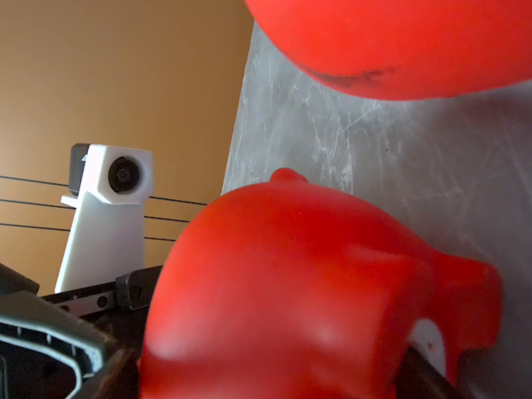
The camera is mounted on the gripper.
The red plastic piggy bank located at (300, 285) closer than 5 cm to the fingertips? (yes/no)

yes

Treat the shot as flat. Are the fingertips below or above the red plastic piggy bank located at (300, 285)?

below

